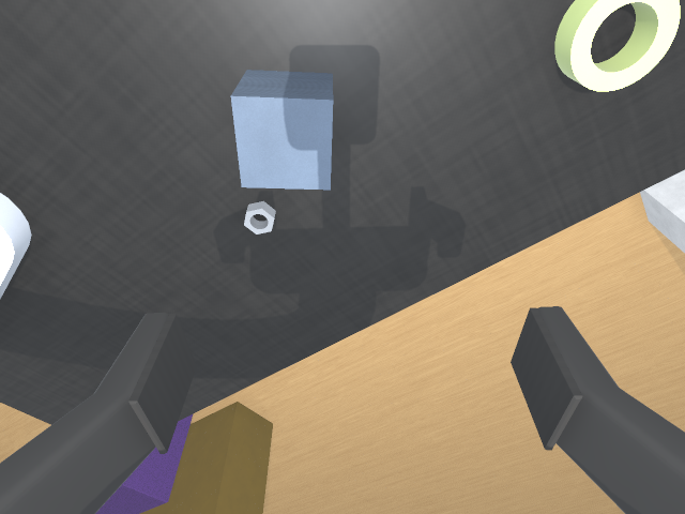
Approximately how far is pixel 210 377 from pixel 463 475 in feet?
8.184

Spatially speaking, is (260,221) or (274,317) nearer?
(260,221)

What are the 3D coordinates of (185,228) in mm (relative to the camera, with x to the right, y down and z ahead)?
(-113, -20, 295)

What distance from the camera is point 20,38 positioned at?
0.218 m

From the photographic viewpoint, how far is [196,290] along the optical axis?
1.090 ft

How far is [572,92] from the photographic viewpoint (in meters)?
0.243

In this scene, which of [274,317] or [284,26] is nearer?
[284,26]

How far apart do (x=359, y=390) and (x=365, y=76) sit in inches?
70.03

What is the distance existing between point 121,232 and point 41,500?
0.262 metres

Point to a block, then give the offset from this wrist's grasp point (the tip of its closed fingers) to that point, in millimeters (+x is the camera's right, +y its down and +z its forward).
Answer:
(284, 129), offset (-31, -83, 106)

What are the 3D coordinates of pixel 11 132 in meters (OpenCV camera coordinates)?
(-0.201, -0.076, 0.249)

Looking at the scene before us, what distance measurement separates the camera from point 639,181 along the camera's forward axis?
281 mm

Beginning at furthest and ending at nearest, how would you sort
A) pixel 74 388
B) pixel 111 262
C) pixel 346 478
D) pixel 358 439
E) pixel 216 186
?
pixel 346 478 → pixel 358 439 → pixel 74 388 → pixel 111 262 → pixel 216 186

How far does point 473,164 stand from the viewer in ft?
0.885

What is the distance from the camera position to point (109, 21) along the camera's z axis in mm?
214

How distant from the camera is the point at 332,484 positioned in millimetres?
2453

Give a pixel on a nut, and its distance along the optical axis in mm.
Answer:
[256, 224], 288 mm

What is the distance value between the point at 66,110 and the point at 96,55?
4.1 centimetres

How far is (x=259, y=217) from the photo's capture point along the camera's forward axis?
0.291m
